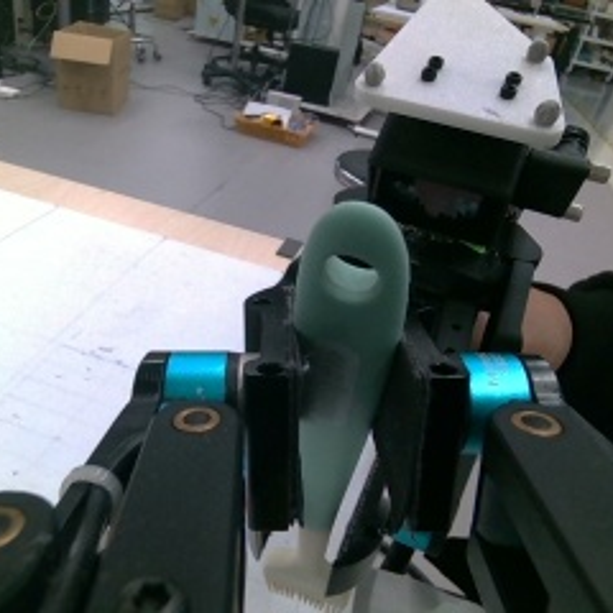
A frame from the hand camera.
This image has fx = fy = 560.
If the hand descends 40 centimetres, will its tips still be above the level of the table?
no
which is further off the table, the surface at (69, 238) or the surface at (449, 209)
surface at (449, 209)
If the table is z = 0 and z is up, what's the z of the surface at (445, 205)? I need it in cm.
21.9
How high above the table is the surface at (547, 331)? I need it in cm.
14.7
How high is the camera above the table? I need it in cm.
27.4
